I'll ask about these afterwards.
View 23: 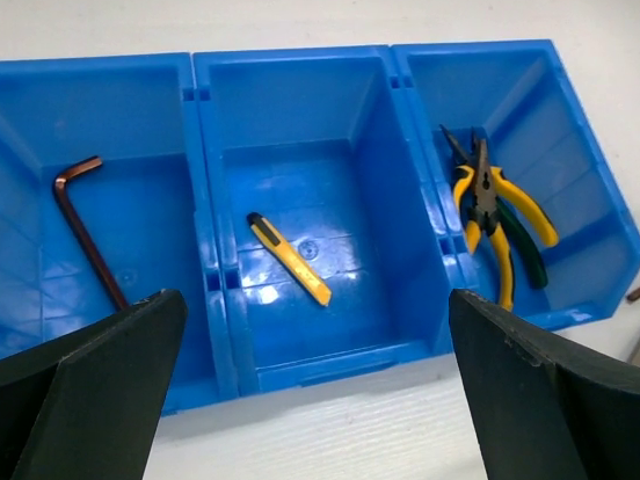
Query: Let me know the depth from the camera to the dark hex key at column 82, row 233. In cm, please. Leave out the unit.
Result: 36.7
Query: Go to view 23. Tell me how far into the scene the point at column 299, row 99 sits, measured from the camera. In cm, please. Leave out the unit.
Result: 37.7
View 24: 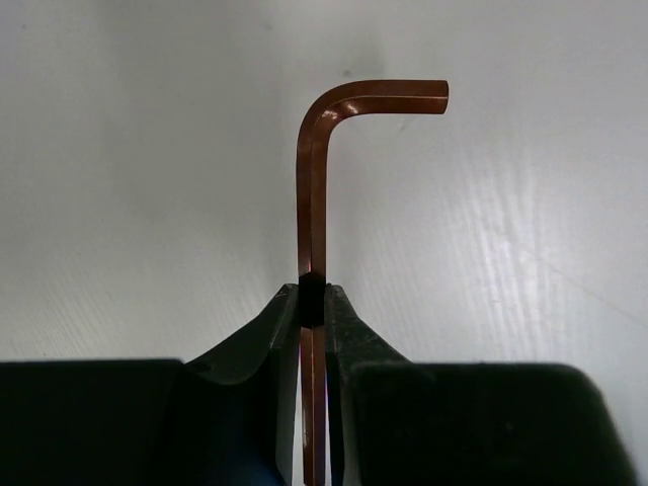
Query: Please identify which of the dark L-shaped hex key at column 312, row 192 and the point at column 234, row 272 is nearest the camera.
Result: dark L-shaped hex key at column 312, row 192
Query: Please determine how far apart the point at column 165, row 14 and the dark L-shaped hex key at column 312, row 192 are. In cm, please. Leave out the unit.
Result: 10.9
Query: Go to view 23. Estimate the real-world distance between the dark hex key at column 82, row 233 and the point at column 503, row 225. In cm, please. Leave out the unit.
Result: 36.9
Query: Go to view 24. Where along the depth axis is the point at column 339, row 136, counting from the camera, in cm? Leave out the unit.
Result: 17.5
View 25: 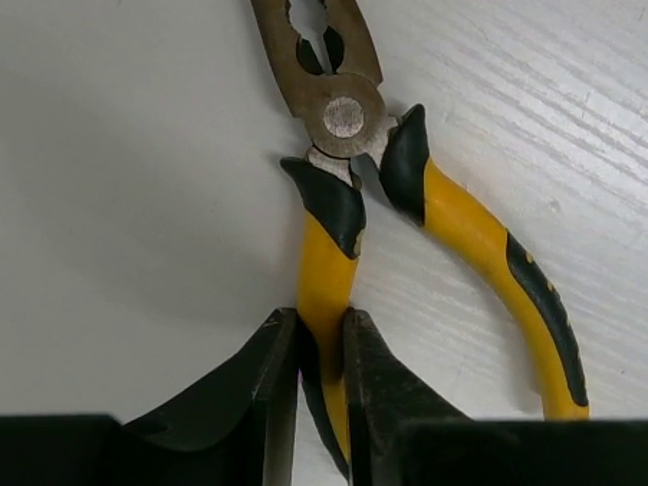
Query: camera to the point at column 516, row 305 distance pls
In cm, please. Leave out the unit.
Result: 13.5
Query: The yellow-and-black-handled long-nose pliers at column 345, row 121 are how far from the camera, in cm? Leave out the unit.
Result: 12.0
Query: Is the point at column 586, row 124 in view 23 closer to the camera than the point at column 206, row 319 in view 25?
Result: no
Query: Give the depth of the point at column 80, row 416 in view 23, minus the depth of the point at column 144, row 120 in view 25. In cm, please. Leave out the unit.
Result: -4.9
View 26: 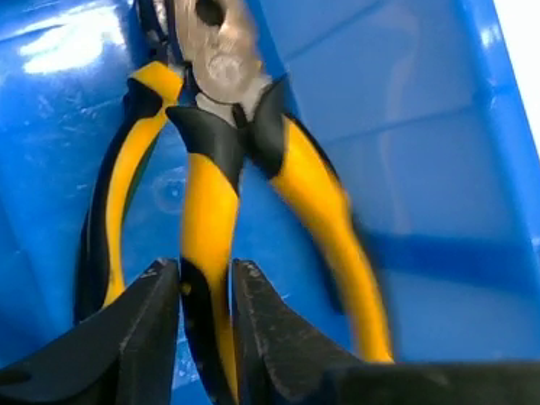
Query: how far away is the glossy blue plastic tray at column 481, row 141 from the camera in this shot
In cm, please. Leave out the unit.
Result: 15.5
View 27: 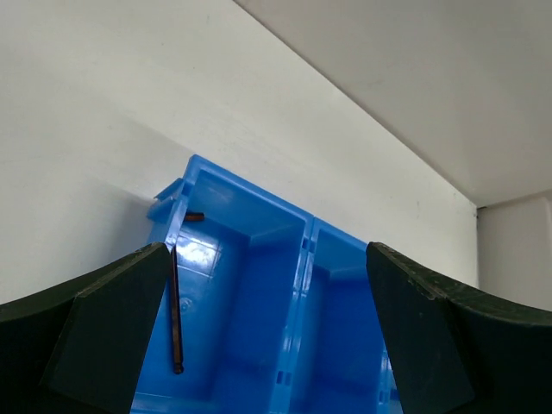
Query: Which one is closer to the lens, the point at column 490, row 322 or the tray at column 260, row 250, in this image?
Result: point at column 490, row 322
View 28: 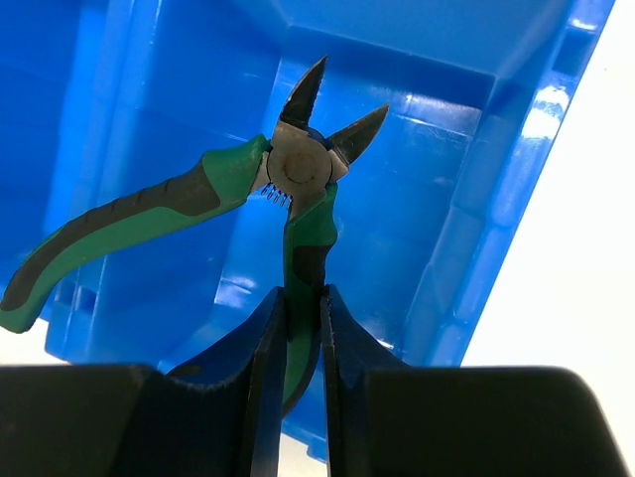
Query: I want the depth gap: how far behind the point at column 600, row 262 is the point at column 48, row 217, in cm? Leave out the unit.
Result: 8.6
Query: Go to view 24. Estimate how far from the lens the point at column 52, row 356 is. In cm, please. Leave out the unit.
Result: 22.6
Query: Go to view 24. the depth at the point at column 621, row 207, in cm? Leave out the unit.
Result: 17.3
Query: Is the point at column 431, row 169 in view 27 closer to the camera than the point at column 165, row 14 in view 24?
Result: no
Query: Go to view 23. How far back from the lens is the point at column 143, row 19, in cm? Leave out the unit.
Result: 46.6
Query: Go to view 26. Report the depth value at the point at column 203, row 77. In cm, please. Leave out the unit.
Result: 12.9
